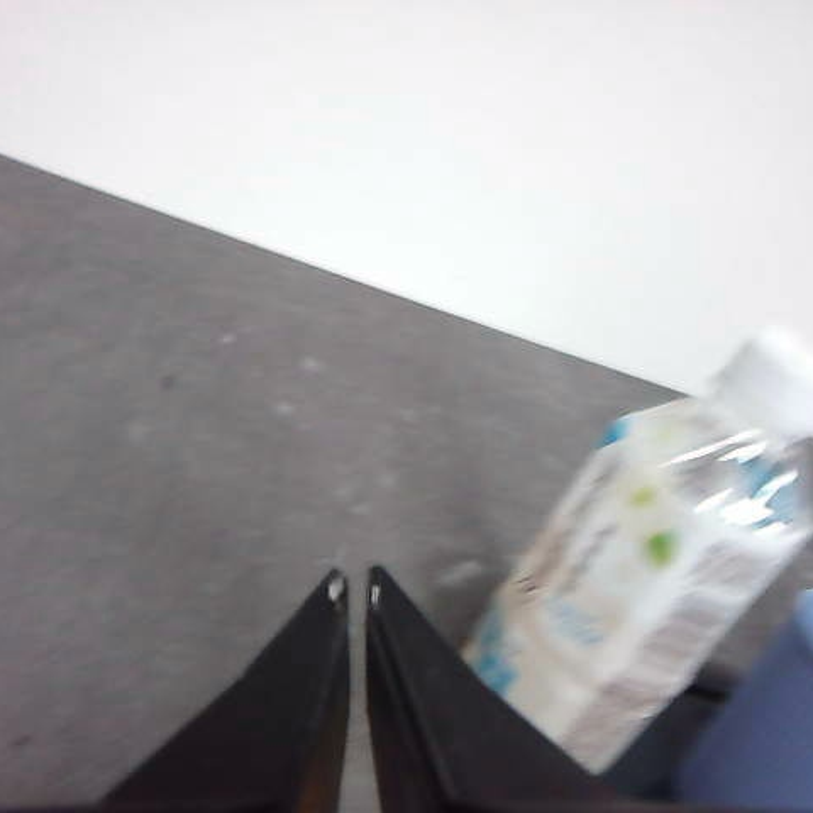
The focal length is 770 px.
Distance of the pale bottle @ (659, 549) from the gripper fingertips?
(A) 13.5cm
(B) 23.9cm
(C) 7.7cm
A
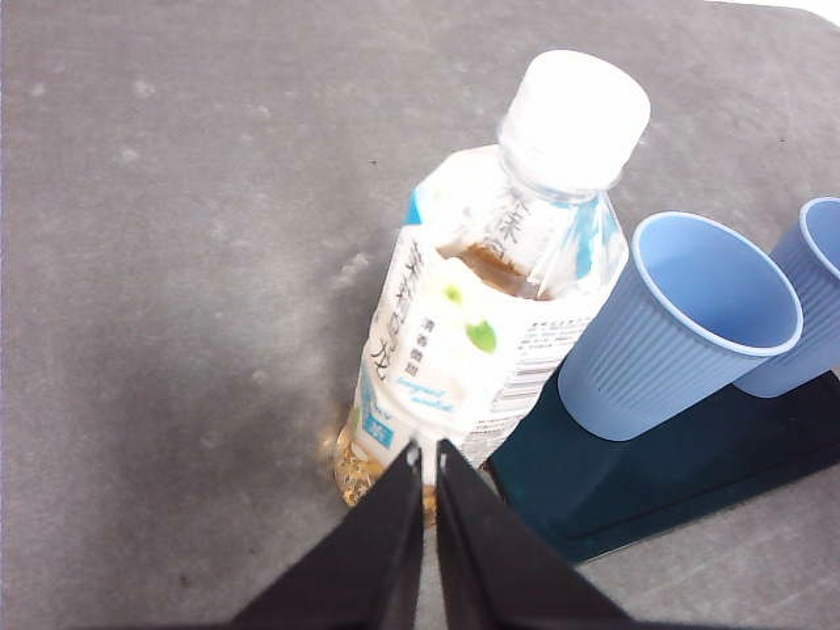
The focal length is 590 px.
Distance of the tray @ (683, 460) from the gripper fingertips?
(A) 84.1cm
(B) 26.1cm
(C) 46.9cm
B
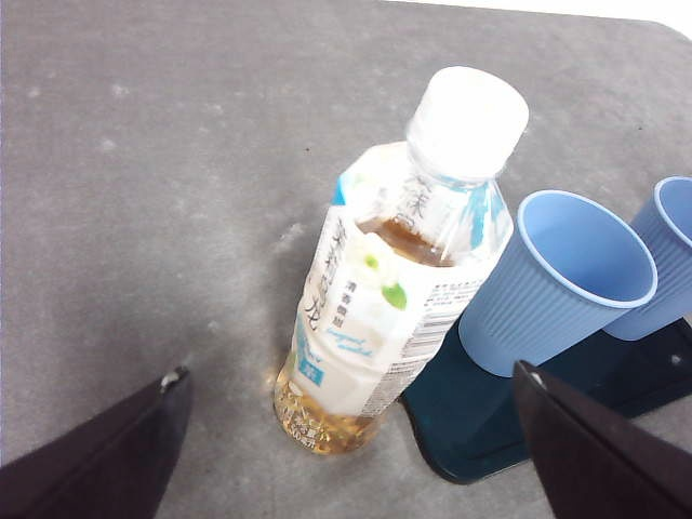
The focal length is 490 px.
Distance of the tea bottle from the gripper fingertips?
(A) 4.4cm
(B) 2.4cm
A
